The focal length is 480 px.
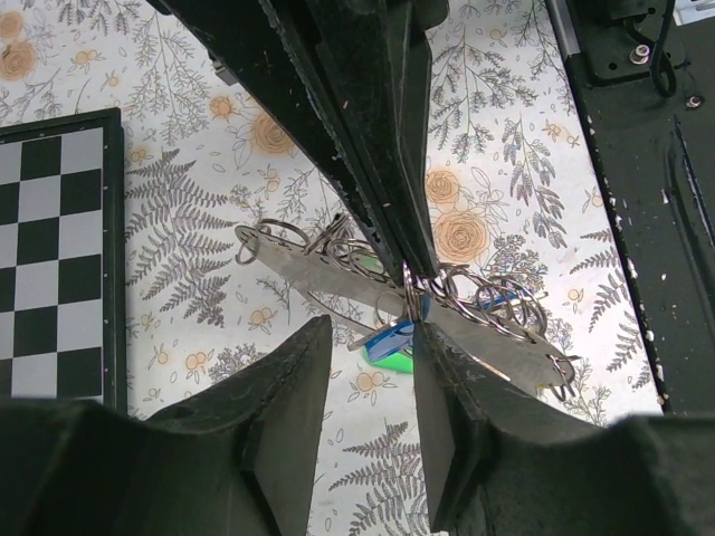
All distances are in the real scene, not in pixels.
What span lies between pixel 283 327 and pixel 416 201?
252 millimetres

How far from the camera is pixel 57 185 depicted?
39.1 centimetres

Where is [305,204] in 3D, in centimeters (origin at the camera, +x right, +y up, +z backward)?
(-4.0, 4.9, -38.0)

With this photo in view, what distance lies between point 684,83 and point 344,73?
0.365m

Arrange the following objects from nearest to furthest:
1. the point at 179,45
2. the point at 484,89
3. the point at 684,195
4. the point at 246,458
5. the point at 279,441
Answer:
the point at 246,458
the point at 279,441
the point at 684,195
the point at 484,89
the point at 179,45

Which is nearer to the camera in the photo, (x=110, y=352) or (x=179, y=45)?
(x=110, y=352)

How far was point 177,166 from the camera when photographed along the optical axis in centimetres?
40.3

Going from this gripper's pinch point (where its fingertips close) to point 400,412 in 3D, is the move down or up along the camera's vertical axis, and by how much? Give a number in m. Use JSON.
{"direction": "down", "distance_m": 0.082}

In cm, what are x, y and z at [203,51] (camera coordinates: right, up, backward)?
(-13.4, 18.8, -42.3)

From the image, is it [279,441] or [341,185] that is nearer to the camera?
[279,441]

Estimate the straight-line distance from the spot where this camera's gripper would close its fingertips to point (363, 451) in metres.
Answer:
0.216

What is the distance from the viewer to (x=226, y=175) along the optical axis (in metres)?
0.395

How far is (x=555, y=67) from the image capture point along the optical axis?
0.375m

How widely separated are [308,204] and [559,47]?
0.784 feet

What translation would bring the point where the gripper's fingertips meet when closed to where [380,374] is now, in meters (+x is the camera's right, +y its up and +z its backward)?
(0.014, -0.056, -0.195)

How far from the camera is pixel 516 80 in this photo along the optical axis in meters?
0.377

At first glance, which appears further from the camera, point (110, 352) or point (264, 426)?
point (110, 352)

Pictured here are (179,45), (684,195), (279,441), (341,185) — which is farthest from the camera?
(179,45)

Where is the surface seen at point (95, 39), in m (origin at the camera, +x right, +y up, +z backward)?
(-0.237, 0.207, -0.442)

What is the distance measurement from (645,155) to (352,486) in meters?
0.321

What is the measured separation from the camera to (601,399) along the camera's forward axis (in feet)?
1.049

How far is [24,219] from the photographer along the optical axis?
38.9cm

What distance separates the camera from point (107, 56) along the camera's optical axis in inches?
17.18

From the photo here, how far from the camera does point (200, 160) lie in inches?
15.80

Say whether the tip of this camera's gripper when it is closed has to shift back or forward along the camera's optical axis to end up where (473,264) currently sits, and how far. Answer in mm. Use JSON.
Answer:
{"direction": "forward", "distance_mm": 203}

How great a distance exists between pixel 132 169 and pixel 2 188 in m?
0.102

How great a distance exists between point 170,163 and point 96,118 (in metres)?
0.068
